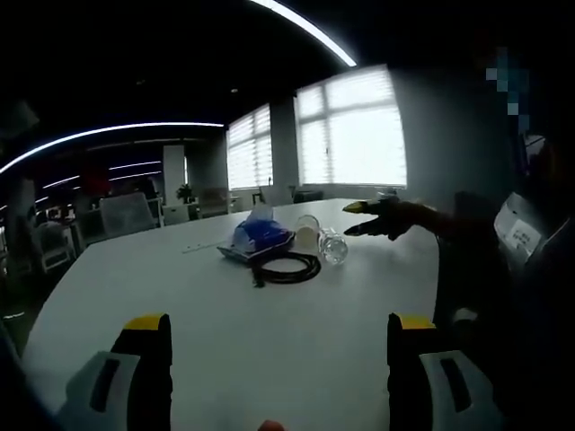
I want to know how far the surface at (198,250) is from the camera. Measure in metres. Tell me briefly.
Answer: 0.50 meters, roughly.
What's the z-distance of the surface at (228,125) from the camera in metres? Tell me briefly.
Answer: Looks like 4.62 meters.
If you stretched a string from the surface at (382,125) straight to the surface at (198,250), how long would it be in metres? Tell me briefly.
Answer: Best guess: 2.50 meters.
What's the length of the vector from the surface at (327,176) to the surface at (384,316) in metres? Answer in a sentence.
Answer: My estimate is 2.84 meters.
